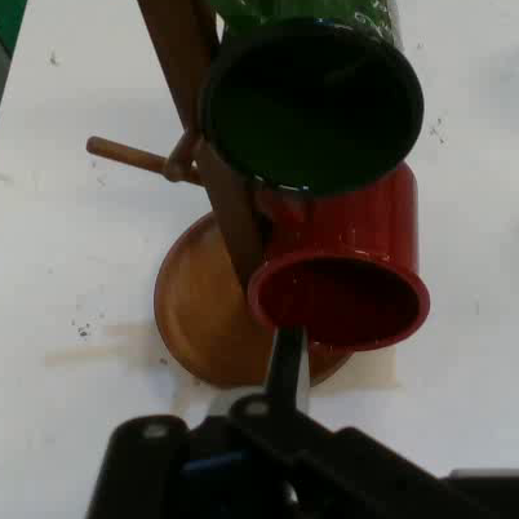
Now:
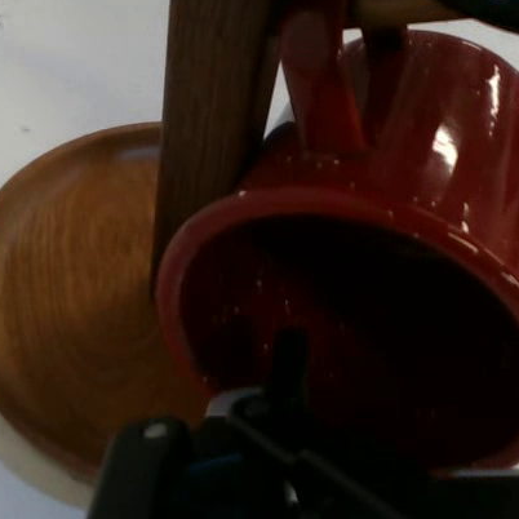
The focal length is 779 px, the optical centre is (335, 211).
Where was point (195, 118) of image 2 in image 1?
[235, 230]
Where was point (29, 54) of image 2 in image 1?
[126, 194]
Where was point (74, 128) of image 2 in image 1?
[170, 227]
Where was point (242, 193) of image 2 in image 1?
[266, 262]
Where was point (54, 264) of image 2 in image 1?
[197, 306]
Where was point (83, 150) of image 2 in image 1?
[183, 243]
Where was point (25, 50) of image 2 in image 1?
[123, 193]
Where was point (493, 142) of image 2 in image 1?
[362, 190]
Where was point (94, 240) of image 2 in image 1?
[210, 287]
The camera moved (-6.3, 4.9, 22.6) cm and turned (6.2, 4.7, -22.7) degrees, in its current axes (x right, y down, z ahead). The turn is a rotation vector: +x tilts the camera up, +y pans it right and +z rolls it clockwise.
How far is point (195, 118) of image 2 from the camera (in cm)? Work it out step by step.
Match in image 1: (235, 230)
Lens distortion: small
Without the rotation = (235, 230) rotated by (-6.2, -4.7, 22.7) degrees = (154, 260)
Parallax in y = 260 - 118 = 142 px
Pixels from centre = 260 - 211 = 49 px
Depth = (focal length × move down - pixels from centre × move ahead) / parallax = (779 × 4.9 - 49 × 22.6) / 142 = (3817.1 - 1107.4) / 142 = 2709.7 / 142 = 19.1 cm
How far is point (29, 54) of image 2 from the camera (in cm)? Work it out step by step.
Match in image 1: (126, 194)
Lens distortion: small
Without the rotation = (126, 194) rotated by (-6.2, -4.7, 22.7) degrees = (65, 183)
Parallax in y = 183 - 54 = 129 px
Pixels from centre = 183 - 211 = -28 px
Depth = (focal length × move down - pixels from centre × move ahead) / parallax = (779 × 4.9 - (-28) × 22.6) / 129 = (3817.1 - (-632.8)) / 129 = 4449.9 / 129 = 34.5 cm
